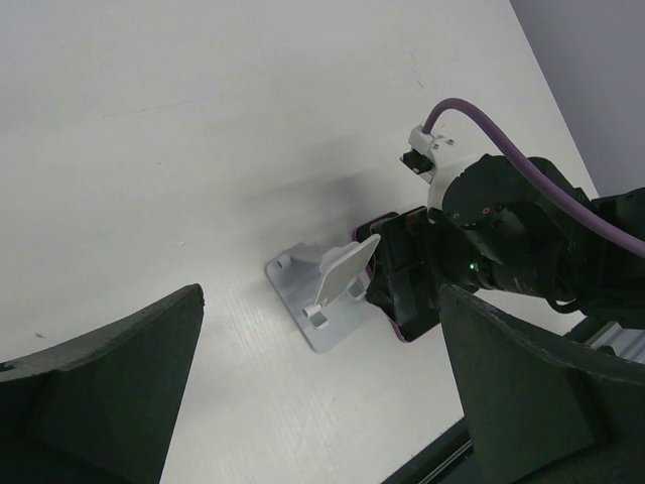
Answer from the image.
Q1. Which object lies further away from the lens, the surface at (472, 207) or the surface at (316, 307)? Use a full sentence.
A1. Between the surface at (472, 207) and the surface at (316, 307), the one lying at greater depth is the surface at (316, 307).

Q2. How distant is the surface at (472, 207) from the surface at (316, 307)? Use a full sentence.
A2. The distance separating the surface at (316, 307) and the surface at (472, 207) is roughly 17.7 cm.

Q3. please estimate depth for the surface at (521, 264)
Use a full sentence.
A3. The surface at (521, 264) appears at a camera distance of 28.0 cm.

